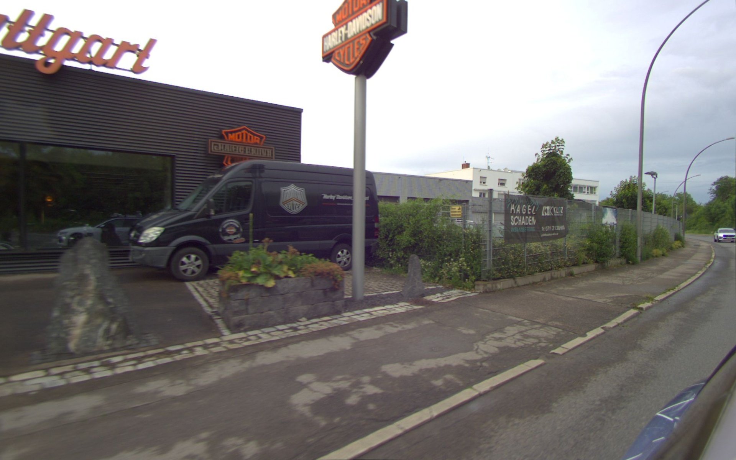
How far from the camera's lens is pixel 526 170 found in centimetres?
1648

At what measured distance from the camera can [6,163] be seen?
478 inches

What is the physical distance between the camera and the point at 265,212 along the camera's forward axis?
851cm

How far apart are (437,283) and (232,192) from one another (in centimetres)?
485

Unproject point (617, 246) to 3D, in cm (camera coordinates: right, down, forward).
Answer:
(881, 69, 1315)

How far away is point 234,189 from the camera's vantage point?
27.1 feet

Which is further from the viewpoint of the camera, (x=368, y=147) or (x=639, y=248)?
(x=639, y=248)

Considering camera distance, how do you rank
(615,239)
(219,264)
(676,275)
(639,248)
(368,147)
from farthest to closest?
(639,248), (615,239), (676,275), (368,147), (219,264)

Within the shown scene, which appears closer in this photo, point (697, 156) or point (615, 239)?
point (615, 239)

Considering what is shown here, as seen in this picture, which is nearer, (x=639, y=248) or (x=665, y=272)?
(x=665, y=272)

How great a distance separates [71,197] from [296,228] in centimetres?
2660

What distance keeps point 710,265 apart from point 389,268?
1402cm

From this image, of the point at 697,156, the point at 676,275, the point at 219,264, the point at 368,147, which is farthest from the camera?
the point at 697,156

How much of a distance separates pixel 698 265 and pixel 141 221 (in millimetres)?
19144

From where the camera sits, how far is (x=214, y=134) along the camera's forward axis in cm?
997

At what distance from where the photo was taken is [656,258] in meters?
17.3

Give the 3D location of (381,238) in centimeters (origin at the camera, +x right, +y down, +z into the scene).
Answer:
(53, 34, 1057)

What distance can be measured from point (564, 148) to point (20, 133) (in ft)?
58.8

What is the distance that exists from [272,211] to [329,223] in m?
1.48

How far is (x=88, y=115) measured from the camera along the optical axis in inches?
334

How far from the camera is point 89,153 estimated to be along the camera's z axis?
35.0 feet

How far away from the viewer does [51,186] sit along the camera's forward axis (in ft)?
77.5

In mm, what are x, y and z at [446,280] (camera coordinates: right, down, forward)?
(1830, 1165, 8338)
